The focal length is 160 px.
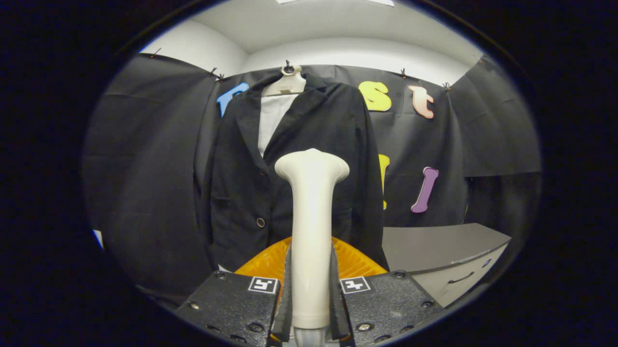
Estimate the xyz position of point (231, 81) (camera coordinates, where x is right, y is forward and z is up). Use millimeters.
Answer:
(-643, 859, 850)

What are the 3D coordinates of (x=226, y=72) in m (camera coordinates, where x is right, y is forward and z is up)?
(-0.920, 1.065, 1.255)

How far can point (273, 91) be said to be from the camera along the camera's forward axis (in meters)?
0.376

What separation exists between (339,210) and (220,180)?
0.978 feet

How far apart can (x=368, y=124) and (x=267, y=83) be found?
330mm

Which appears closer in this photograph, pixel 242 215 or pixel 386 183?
pixel 242 215

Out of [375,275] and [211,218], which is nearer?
[375,275]

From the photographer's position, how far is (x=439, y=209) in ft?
2.153

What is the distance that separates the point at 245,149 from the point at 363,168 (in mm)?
279

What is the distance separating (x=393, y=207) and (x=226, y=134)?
81.5 centimetres

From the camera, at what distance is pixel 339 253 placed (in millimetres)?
102

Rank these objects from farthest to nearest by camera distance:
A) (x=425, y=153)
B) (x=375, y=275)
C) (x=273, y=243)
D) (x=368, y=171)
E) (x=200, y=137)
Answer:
1. (x=200, y=137)
2. (x=425, y=153)
3. (x=368, y=171)
4. (x=273, y=243)
5. (x=375, y=275)

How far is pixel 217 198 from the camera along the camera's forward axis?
0.335m

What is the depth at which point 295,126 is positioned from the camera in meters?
0.329

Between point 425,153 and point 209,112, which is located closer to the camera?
point 425,153

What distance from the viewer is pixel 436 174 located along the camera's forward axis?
2.183 ft

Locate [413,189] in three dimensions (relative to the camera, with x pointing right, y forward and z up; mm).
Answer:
(533, 702, -83)

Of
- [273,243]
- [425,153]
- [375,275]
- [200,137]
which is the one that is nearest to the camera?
[375,275]

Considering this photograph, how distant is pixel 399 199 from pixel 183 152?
127.1 centimetres

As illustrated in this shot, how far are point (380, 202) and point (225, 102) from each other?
1123 mm

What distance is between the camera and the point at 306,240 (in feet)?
0.349

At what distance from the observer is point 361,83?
0.751 metres

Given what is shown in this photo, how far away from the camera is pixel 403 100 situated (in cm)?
69.6
